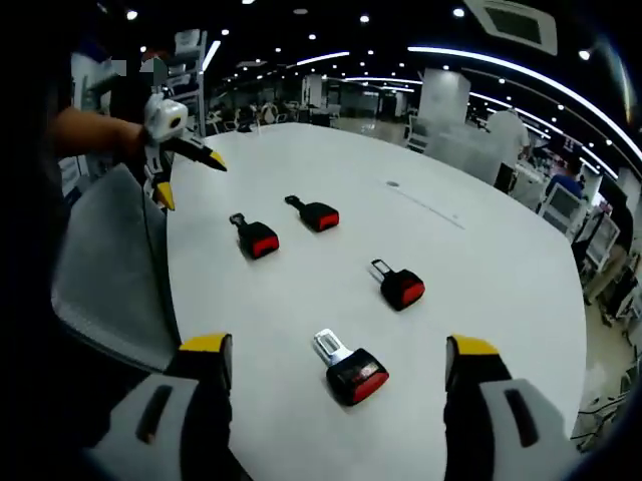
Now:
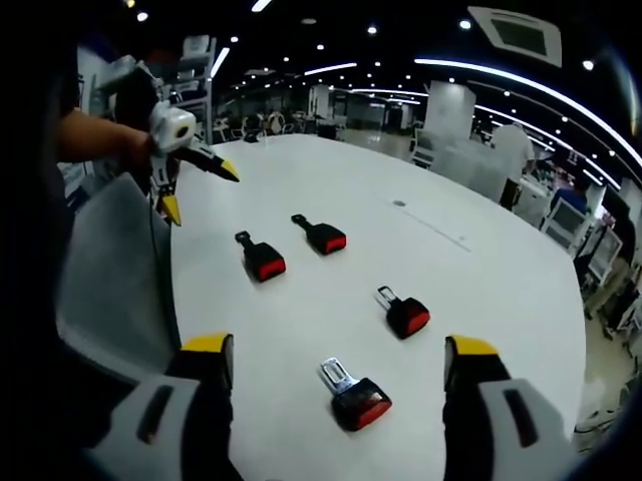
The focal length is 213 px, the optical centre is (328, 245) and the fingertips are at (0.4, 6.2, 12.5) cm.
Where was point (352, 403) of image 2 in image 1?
[348, 376]
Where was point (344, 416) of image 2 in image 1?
[340, 391]
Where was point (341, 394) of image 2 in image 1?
[336, 365]
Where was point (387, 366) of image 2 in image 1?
[383, 336]
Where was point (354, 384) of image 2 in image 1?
[349, 355]
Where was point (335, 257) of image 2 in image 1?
[328, 233]
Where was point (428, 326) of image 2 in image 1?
[424, 297]
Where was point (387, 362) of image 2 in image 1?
[382, 333]
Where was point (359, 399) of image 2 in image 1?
[355, 371]
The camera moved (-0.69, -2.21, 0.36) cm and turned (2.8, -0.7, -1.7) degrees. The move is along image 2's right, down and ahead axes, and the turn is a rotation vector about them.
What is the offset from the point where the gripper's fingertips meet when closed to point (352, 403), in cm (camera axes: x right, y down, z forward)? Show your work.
In image 1: (348, 376)
Lens distortion: too large to triangulate
Depth by eye ≈ 15.9 cm
Right of the camera ≈ 2.3 cm
Down from the camera ≈ 15.0 cm
Offset = (right, down, depth) − fingertips = (2.3, 15.0, 15.9) − (0.4, 6.2, 12.5) = (1.9, 8.8, 3.4) cm
Would the fingertips close on that exact spot? no
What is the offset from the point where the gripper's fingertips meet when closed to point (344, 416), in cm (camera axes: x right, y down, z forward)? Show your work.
In image 1: (340, 391)
Lens distortion: too large to triangulate
Depth by eye ≈ 15.6 cm
Right of the camera ≈ 1.6 cm
Down from the camera ≈ 16.6 cm
Offset = (right, down, depth) − fingertips = (1.6, 16.6, 15.6) − (0.4, 6.2, 12.5) = (1.2, 10.4, 3.1) cm
Would the fingertips close on that exact spot? no
